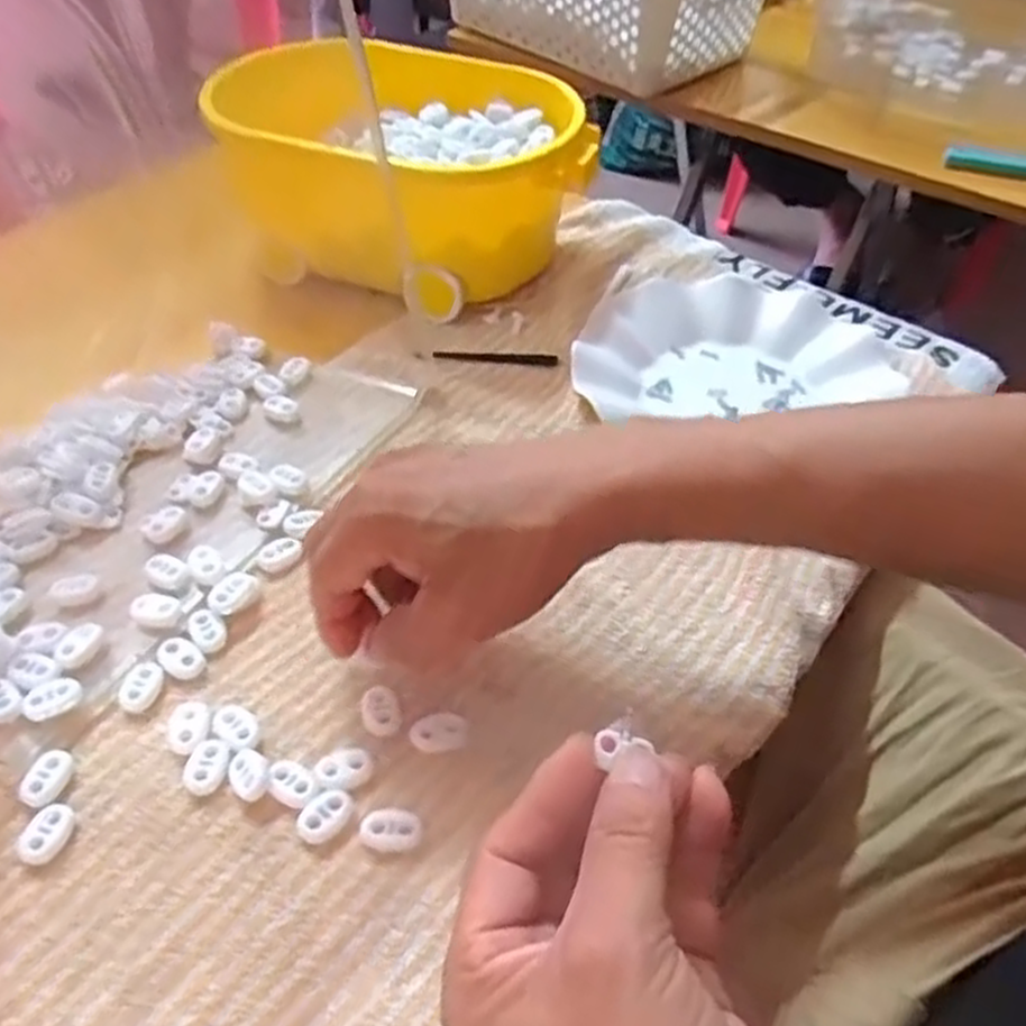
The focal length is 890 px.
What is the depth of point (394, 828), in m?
0.34
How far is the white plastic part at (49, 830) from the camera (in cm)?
33.2
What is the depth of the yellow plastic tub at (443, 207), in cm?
58.2
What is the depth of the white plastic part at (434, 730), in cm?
36.6
